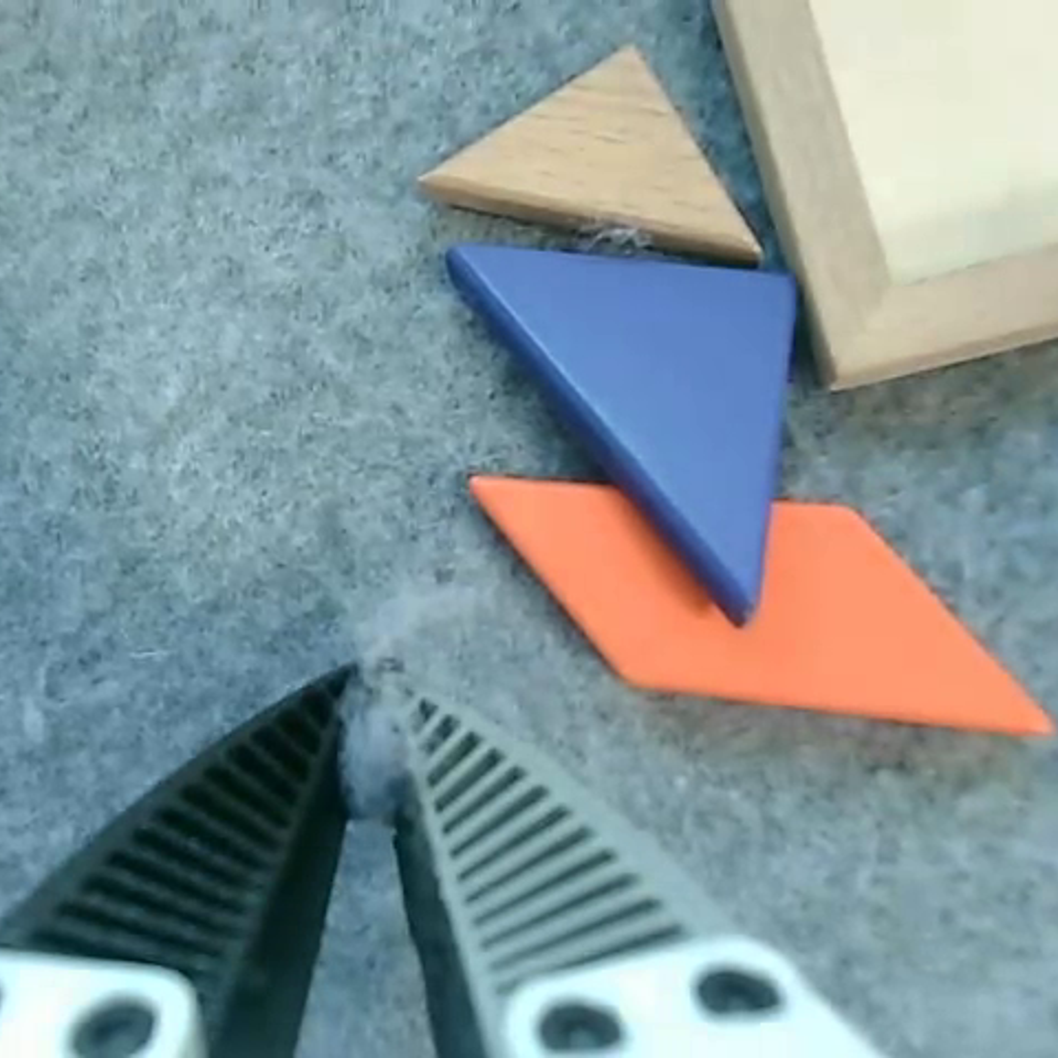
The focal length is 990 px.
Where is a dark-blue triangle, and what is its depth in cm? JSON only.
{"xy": [662, 389], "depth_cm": 12.4}
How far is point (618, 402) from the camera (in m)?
0.12
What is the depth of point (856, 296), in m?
0.12
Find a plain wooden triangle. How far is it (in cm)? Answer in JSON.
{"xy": [607, 157], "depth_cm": 13.3}
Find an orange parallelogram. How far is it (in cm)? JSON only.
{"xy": [807, 629], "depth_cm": 12.0}
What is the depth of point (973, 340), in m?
0.12
